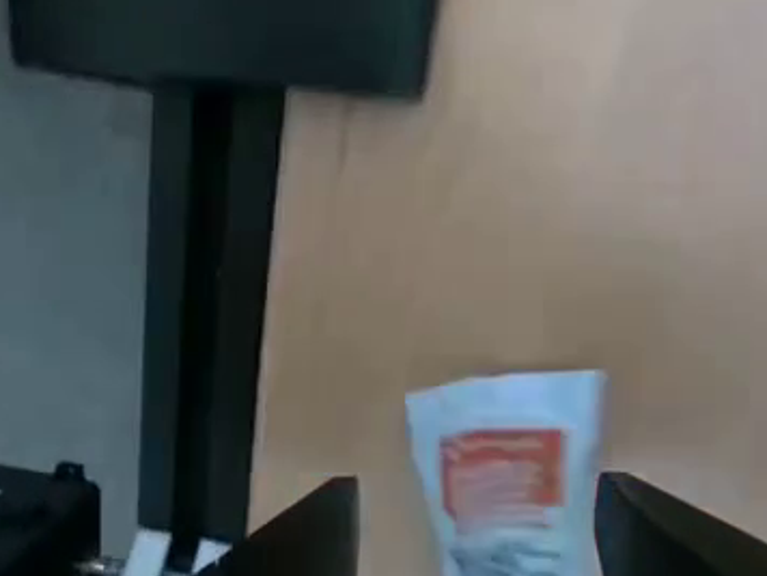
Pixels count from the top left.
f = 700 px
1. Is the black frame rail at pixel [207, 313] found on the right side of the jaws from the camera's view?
Nope.
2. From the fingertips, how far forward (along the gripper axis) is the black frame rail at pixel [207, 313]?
9 millimeters or so.
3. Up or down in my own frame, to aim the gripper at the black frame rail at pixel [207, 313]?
The gripper should go up.
